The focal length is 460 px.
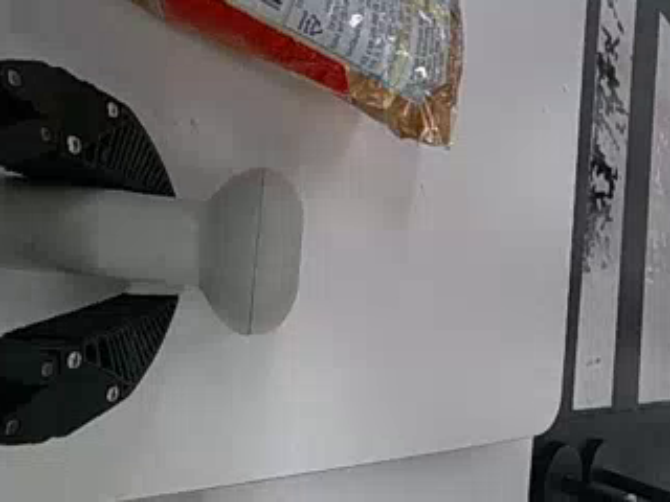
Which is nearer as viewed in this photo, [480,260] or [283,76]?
[283,76]

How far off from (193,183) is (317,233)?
7.6cm

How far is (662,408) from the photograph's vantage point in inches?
106.86

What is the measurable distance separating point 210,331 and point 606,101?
258.0 centimetres

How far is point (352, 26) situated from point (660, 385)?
322.3 centimetres

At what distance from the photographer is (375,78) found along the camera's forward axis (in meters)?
0.212

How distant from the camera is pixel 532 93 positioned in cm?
40.0

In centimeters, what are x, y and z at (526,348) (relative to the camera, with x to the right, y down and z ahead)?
(16.3, 8.3, 39.5)

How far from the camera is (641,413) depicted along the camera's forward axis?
252.5cm

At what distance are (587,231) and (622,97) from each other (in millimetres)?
815

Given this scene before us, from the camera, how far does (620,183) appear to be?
2358 mm

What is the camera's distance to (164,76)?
206 mm

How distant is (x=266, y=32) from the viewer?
0.190 meters

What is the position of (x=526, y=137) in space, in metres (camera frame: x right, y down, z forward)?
(0.163, -0.097, 0.393)

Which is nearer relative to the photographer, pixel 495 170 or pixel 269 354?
pixel 269 354

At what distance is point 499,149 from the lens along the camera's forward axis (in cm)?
36.9
